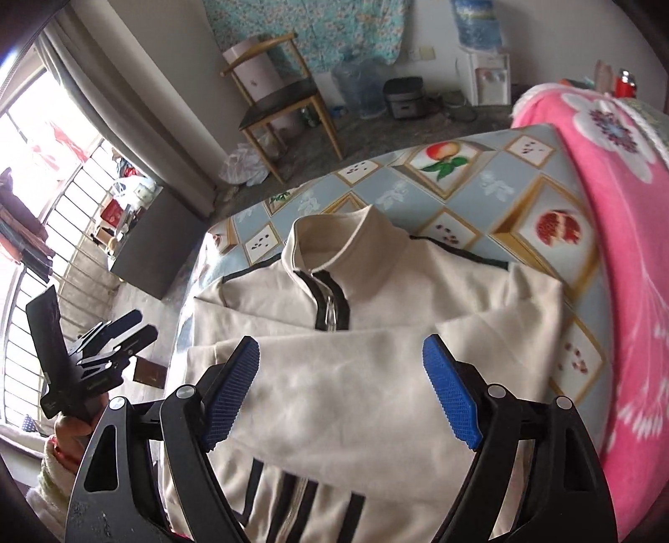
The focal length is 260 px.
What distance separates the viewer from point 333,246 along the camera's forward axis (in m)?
0.334

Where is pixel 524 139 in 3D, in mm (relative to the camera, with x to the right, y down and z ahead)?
(279, -205, 276)

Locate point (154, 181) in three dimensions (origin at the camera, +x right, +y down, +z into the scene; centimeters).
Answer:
(-105.4, -52.7, 109.8)

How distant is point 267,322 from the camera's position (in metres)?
0.320

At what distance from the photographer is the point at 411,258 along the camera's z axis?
27.5 centimetres

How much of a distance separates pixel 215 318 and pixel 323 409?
0.213 metres

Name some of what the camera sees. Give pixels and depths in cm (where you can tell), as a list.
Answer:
- pink flowered blanket (627, 209)
- jacket (376, 293): 27.9 cm

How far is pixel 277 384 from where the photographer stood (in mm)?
268

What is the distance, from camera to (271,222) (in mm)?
428

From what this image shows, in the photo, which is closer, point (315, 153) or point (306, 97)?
point (306, 97)

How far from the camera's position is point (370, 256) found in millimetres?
271

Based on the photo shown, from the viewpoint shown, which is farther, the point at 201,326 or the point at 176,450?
the point at 201,326

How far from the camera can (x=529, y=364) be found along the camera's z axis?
0.162m

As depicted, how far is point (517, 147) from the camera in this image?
10.91 inches

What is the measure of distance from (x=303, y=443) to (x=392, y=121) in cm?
150.9

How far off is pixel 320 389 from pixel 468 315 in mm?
164

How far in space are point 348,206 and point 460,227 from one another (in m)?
0.168

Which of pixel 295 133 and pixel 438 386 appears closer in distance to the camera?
pixel 438 386
